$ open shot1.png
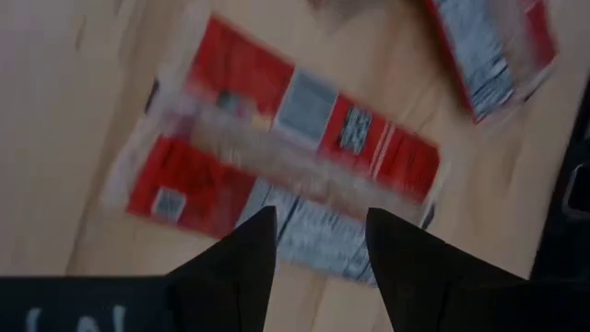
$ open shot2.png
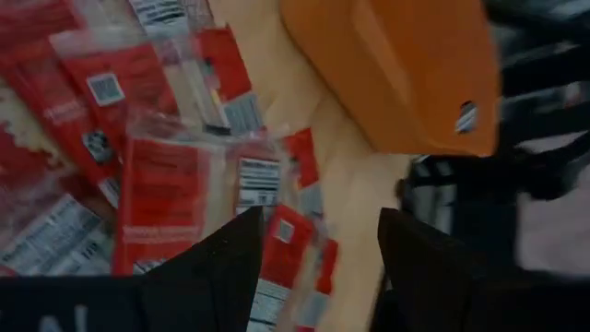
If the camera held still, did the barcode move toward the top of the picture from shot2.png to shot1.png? no
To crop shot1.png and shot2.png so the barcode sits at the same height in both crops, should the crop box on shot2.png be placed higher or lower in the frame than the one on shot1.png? higher
